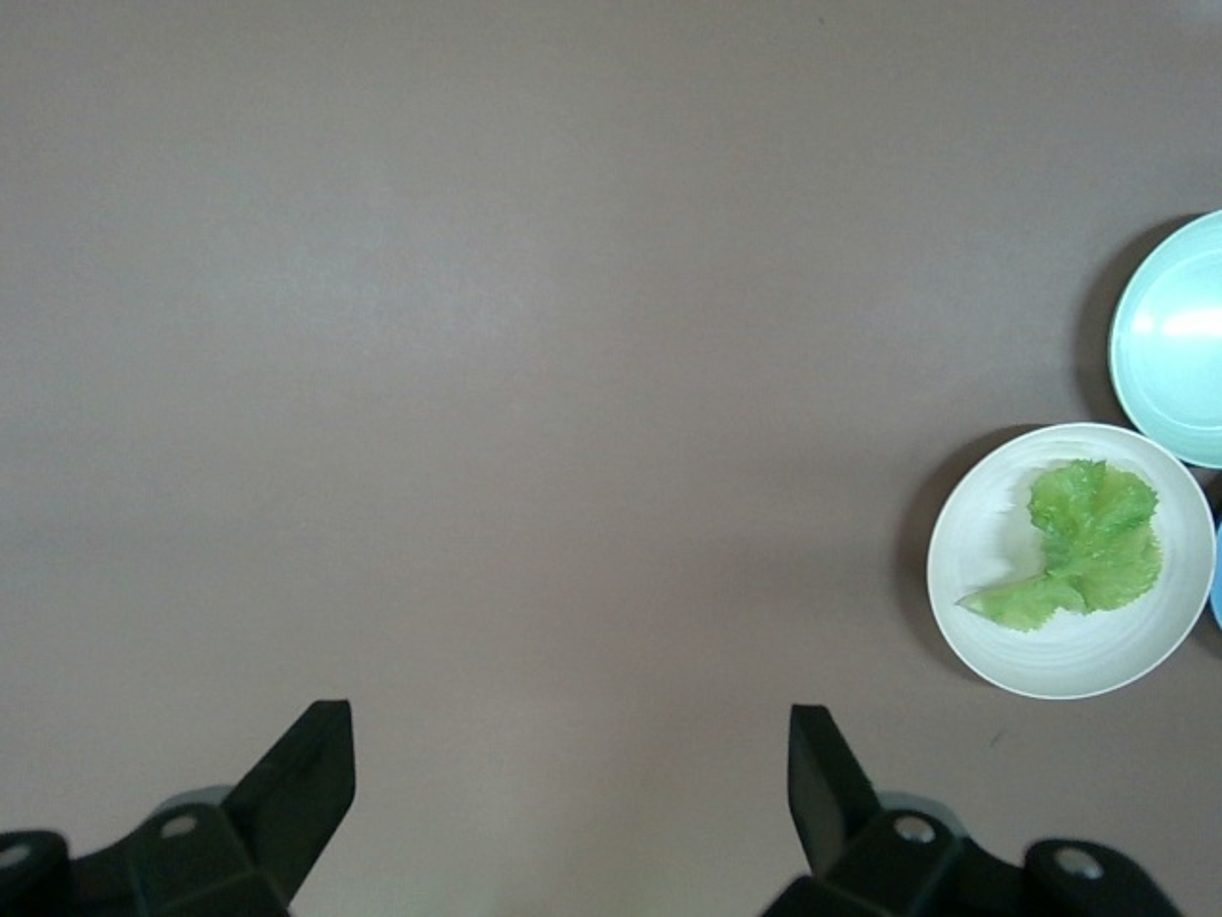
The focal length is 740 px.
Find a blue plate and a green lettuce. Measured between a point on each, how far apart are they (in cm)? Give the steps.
Blue plate: at (1165, 358), depth ≈ 56.5 cm
Green lettuce: at (1093, 507), depth ≈ 57.8 cm
Difference in the image plane ≈ 12.5 cm
Depth difference = 57.8 − 56.5 = 1.3 cm
Distance = √(difference in the image plane² + depth difference²) = √(12.5² + 1.3²) = 12.6 cm
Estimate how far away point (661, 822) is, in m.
0.65
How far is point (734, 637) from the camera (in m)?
0.62
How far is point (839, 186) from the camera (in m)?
0.57
